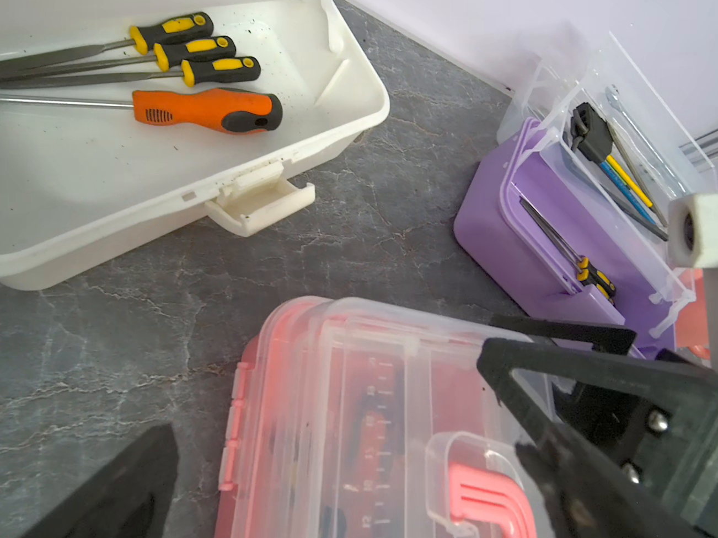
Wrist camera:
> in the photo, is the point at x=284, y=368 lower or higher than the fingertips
Higher
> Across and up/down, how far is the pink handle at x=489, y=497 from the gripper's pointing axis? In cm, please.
6.3 centimeters right; 8.2 centimeters down
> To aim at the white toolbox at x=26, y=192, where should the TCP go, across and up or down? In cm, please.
18.7 centimeters left; 1.3 centimeters up
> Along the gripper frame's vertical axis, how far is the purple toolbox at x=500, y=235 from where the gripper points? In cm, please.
6.4 centimeters down
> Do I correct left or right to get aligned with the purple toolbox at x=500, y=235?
Right
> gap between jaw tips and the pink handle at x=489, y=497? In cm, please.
10.9 centimeters
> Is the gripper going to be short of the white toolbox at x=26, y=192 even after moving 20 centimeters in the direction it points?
Nope
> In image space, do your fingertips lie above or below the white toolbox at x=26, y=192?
Below
